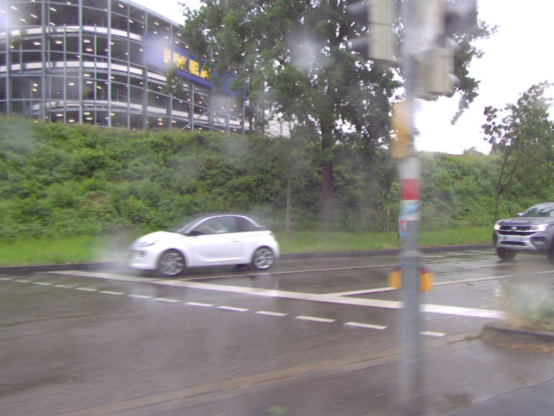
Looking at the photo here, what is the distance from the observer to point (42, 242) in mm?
14269

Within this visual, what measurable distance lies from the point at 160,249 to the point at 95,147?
17.0 m

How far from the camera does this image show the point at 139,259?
10.1m

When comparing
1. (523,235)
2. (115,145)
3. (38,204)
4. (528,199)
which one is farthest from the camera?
(528,199)

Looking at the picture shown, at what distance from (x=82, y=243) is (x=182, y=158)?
11827 millimetres

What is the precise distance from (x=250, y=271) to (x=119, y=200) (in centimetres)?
991

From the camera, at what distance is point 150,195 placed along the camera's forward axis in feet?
65.9

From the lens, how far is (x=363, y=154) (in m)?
18.6

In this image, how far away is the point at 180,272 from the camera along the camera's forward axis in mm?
9750

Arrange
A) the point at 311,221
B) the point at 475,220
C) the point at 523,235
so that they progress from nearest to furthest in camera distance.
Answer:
the point at 523,235 → the point at 311,221 → the point at 475,220

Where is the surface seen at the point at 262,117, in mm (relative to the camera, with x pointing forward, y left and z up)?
(15806, 533, 3276)

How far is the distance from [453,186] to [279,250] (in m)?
25.8

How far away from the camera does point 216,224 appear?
34.4 ft

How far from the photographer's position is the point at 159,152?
25.3 metres

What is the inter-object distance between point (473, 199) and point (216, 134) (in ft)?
65.3

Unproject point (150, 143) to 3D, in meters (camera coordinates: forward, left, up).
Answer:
(26.50, 7.80, 3.84)

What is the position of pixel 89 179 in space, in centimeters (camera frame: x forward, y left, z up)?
(2028, 884, 130)

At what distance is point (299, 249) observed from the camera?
14.4 m

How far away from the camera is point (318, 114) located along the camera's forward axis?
15955 mm

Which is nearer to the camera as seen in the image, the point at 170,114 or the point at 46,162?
the point at 46,162

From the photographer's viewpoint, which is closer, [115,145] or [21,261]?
[21,261]

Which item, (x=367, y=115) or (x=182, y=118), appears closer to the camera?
(x=367, y=115)

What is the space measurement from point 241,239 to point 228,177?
15527mm
